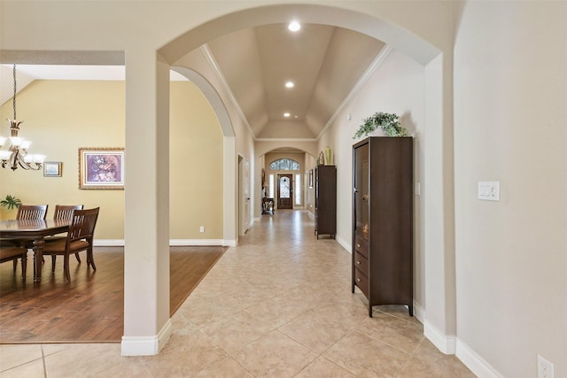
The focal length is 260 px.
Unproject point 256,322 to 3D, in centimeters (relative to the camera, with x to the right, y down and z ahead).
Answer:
(-25, 122, 240)

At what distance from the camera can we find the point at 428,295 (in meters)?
2.15

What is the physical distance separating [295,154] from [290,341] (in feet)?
42.8

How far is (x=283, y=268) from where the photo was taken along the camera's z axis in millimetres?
4023

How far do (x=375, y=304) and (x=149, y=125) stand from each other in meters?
2.48

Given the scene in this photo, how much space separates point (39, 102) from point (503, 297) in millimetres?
7837

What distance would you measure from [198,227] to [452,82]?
505cm

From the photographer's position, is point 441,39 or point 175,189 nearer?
point 441,39

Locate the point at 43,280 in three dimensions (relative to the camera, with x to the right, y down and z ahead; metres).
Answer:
(-3.20, 1.22, 3.51)

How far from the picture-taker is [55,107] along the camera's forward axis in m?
5.47

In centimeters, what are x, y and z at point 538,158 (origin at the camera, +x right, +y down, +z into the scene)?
(129, -15, 133)

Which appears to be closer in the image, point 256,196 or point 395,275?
point 395,275

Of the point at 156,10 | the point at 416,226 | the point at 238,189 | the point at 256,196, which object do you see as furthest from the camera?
the point at 256,196

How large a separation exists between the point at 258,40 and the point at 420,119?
2.83 metres

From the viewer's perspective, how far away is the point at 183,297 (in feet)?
9.76

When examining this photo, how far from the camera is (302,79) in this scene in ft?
17.9

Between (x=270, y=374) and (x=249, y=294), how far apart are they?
1371 millimetres

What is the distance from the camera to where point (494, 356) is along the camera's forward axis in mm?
1604

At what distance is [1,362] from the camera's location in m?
1.86

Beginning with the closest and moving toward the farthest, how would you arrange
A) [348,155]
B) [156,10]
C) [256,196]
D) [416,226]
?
[156,10] < [416,226] < [348,155] < [256,196]

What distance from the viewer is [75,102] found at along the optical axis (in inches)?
216

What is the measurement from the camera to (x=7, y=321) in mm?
2420

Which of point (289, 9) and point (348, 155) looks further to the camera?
point (348, 155)
